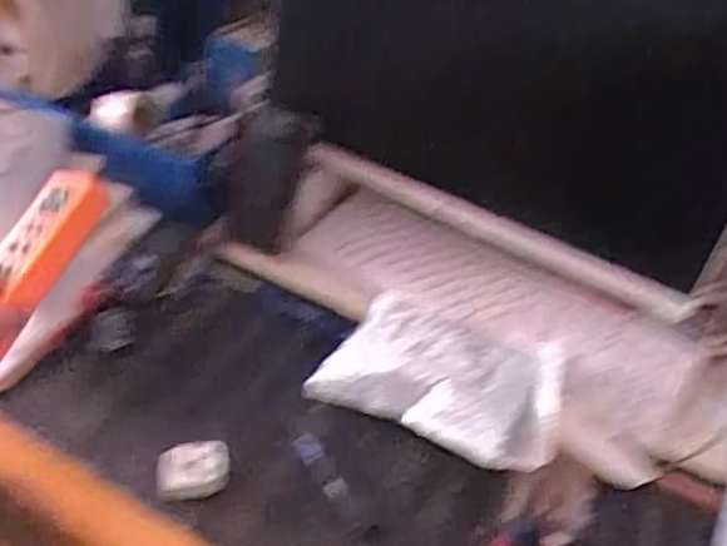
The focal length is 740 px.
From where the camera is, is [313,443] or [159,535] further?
[313,443]

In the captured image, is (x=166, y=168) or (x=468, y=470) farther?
(x=166, y=168)

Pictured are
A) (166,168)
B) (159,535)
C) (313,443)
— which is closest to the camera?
(159,535)

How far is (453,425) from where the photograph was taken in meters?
0.663

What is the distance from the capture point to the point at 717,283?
761mm

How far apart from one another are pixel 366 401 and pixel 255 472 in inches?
4.84

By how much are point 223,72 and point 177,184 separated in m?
0.148

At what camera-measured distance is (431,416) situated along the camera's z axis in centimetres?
67.3

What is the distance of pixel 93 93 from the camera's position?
90.8 cm

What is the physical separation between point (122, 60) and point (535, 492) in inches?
26.04

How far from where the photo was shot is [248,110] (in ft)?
2.918

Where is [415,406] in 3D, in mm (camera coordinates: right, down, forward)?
(48, 122, 683)

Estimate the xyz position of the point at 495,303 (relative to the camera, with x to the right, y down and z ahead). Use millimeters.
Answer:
(145, 34, 816)

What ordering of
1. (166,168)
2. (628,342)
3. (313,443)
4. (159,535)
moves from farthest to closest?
(166,168)
(628,342)
(313,443)
(159,535)

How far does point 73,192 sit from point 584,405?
0.497 meters

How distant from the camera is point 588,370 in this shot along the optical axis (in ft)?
2.446

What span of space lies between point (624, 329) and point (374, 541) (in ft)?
1.185

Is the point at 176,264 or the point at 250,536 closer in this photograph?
the point at 250,536

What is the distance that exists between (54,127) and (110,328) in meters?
0.256

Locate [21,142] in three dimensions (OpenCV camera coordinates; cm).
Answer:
(-36.6, -14.0, 79.7)

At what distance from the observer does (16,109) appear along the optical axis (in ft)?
2.670

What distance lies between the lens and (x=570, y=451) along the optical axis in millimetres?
658

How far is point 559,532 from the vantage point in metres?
0.614
